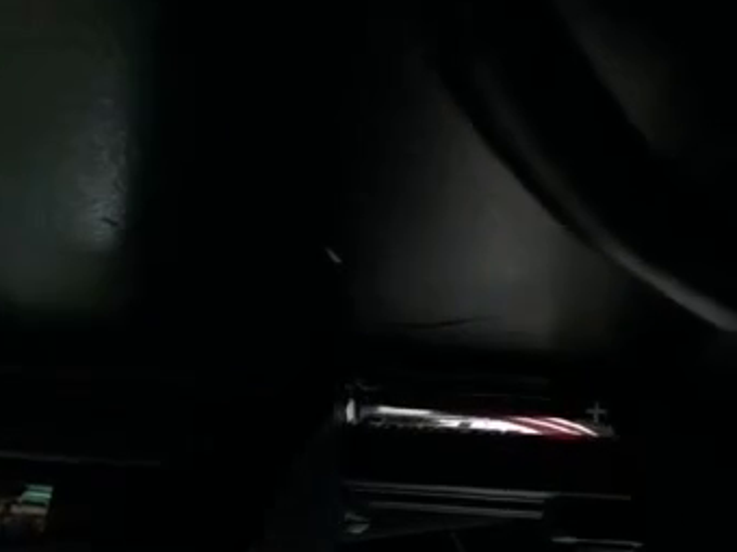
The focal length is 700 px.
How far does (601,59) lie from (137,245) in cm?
6.4

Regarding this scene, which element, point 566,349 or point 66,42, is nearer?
point 66,42

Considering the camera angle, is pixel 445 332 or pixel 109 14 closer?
pixel 109 14

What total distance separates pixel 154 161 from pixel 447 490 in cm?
6.0

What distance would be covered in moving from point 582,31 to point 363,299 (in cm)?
4.7

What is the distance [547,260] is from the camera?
89mm

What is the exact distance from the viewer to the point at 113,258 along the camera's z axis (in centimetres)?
9.9

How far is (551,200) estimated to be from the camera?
7.0cm

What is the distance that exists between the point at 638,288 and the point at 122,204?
68 mm

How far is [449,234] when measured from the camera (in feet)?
0.293

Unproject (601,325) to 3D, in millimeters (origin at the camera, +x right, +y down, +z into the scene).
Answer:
(32, 7, 96)

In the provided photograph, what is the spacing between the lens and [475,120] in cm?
7.6

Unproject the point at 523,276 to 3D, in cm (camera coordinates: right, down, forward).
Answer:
(2.1, 0.0, 9.2)

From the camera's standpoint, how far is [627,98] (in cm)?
7.1

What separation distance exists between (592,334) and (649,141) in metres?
0.032

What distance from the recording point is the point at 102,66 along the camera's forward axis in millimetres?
78

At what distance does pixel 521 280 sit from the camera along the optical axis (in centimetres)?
9.2

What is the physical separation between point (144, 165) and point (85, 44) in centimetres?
1.6

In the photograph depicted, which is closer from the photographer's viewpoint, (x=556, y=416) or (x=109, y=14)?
(x=109, y=14)

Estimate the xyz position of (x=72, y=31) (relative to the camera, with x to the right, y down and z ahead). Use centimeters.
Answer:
(-3.1, -2.6, 7.6)

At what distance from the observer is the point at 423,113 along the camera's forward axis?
7.7 centimetres
